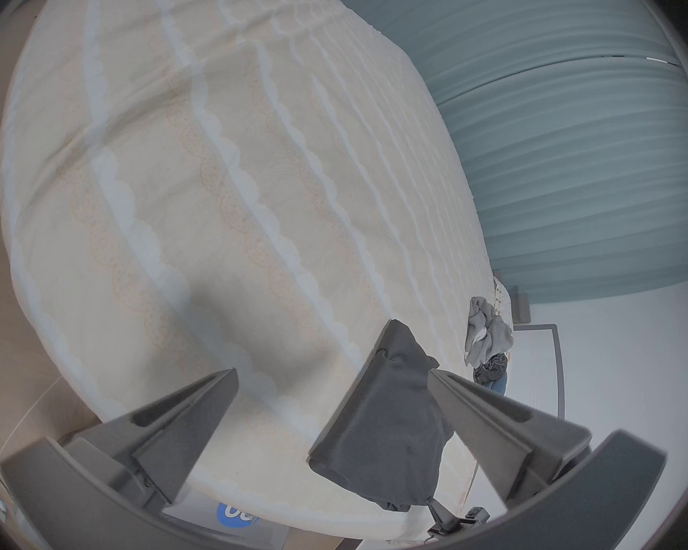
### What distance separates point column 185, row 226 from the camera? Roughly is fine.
0.10 m

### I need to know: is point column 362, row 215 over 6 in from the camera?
yes

